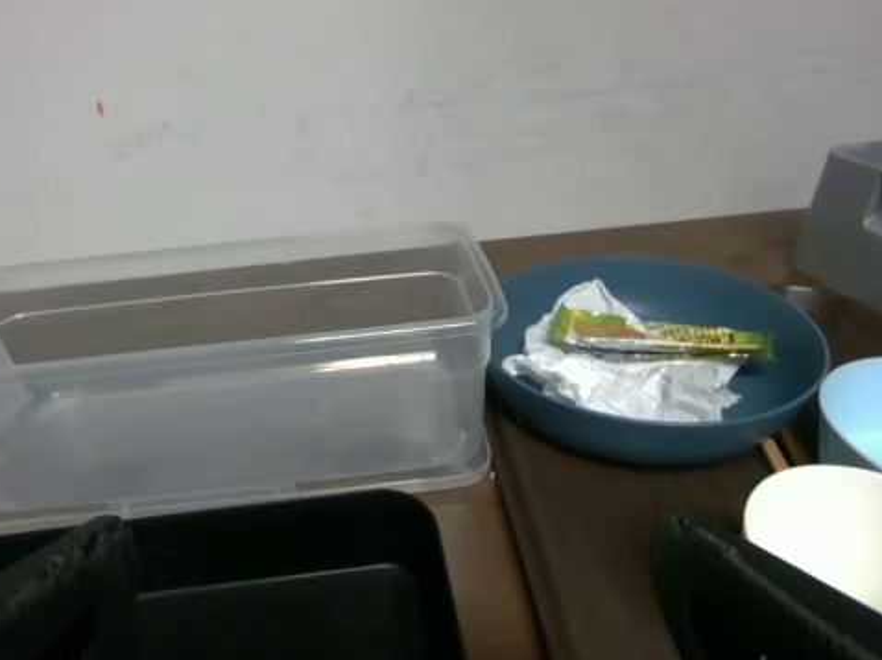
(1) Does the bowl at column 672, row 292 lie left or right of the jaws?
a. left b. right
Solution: b
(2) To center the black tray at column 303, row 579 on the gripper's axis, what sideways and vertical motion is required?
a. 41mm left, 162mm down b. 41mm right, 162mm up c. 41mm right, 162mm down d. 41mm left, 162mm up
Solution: a
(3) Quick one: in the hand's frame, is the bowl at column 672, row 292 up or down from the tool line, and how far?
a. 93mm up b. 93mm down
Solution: b
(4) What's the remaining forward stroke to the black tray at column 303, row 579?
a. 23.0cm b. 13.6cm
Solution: b
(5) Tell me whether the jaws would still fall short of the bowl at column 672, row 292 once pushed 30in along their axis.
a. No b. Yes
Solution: a
